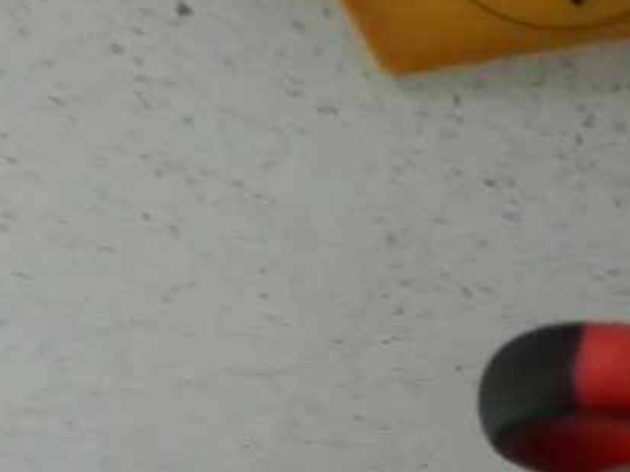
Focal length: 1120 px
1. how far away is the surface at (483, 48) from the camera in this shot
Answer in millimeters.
241
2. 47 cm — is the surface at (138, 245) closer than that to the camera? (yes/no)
yes
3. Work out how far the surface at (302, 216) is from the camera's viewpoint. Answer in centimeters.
31.0
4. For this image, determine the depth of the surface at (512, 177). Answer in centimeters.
27.9
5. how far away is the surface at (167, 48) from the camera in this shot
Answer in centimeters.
27.6
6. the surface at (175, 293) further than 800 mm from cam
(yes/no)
no
